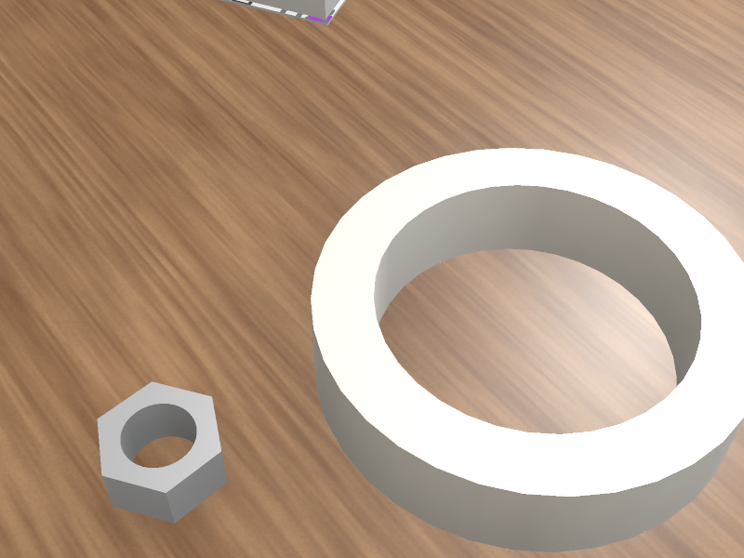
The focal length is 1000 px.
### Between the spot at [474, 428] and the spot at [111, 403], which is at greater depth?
That's the spot at [111, 403].

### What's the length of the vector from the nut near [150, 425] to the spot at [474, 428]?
Just about 76 millimetres.

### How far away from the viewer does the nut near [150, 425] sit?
Its depth is about 231 millimetres.

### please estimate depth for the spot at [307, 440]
Looks like 236 millimetres.

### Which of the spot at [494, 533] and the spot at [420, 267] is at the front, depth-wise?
It's the spot at [494, 533].

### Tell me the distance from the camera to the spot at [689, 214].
About 253 millimetres.

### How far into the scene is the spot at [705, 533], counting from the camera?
Somewhere near 221 millimetres.

